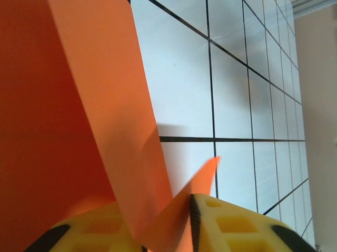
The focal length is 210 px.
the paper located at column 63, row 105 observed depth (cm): 9
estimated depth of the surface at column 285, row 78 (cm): 45
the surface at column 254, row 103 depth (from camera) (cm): 29
